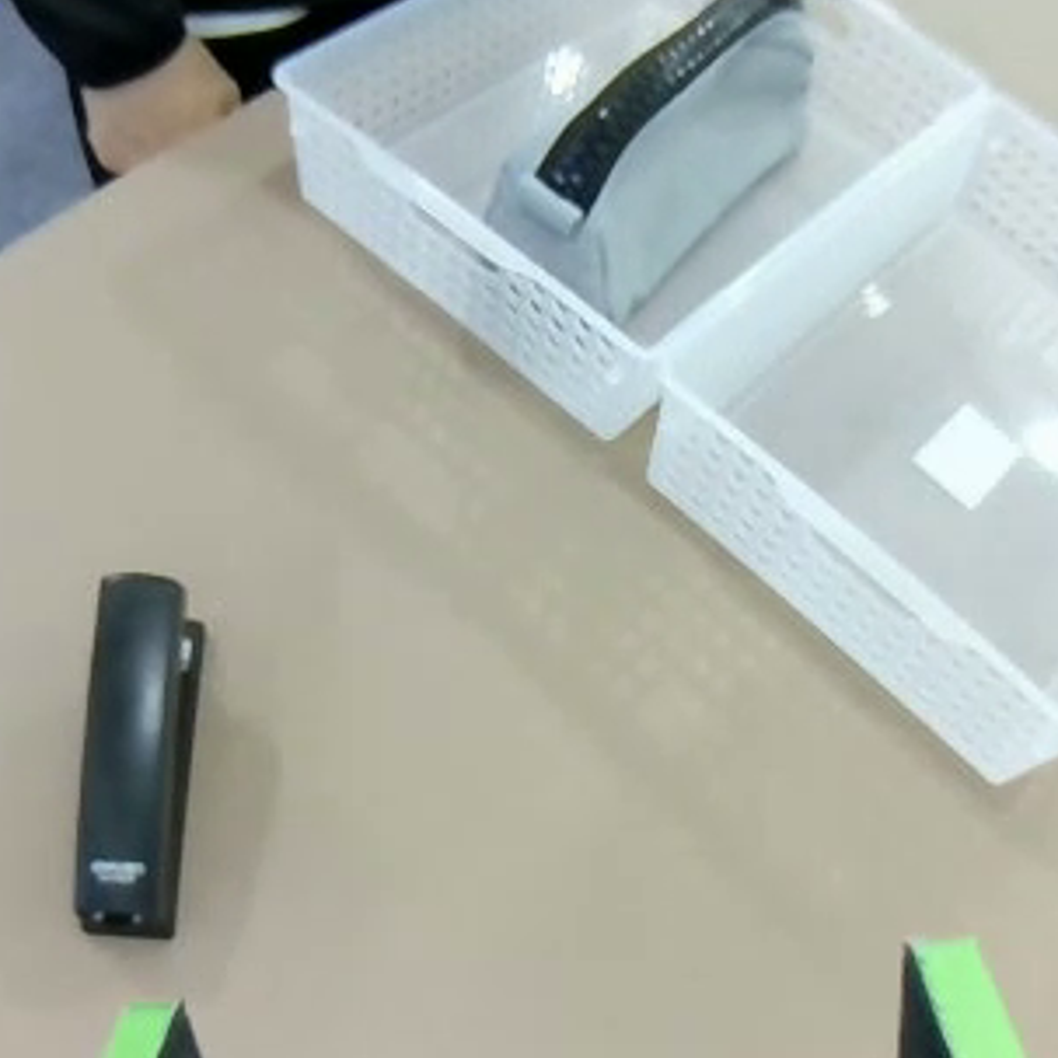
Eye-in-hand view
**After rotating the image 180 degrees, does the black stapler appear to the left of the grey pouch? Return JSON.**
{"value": "no"}

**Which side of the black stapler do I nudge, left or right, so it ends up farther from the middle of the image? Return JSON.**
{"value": "right"}

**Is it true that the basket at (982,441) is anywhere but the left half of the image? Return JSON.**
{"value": "yes"}

